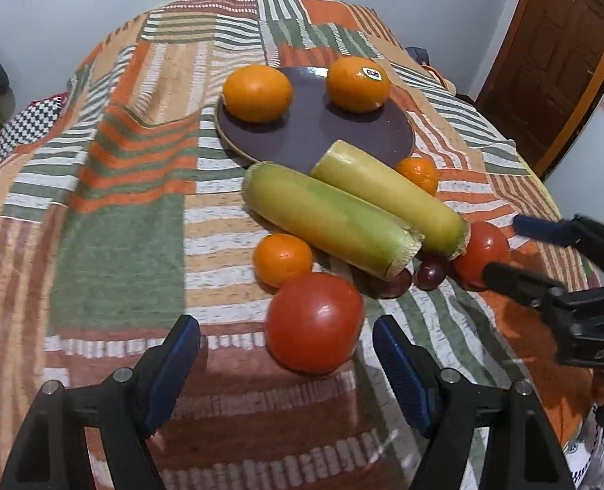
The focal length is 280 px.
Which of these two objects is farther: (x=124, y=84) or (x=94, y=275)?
(x=124, y=84)

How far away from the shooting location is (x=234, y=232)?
18.0 cm

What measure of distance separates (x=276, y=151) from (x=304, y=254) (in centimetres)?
11.5

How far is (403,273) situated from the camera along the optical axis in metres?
0.169

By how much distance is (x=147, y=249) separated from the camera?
164 mm

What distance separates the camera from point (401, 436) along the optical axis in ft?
0.362

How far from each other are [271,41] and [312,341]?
1.441 ft

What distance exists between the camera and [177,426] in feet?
0.331

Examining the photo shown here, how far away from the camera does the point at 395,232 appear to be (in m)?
0.136

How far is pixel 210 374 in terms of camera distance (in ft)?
0.406

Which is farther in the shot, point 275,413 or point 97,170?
point 97,170

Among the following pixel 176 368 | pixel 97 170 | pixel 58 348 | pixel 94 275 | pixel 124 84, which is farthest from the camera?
pixel 124 84

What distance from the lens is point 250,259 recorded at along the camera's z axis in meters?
0.171

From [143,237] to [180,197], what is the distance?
0.136 ft

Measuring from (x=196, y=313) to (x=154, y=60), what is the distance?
34.0 cm

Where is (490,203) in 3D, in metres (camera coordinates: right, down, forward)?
(0.192, -0.042, 0.233)

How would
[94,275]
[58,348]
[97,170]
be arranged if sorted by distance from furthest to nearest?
[97,170], [94,275], [58,348]

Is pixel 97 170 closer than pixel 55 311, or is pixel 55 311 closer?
pixel 55 311

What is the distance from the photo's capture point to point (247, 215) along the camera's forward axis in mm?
188

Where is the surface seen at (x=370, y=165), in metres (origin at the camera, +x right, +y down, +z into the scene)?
(0.044, -0.051, 0.169)

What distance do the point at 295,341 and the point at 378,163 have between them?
0.122 m

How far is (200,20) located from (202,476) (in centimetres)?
54.6

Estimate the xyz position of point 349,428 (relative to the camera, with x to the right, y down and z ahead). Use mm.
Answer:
(24, 89, 113)
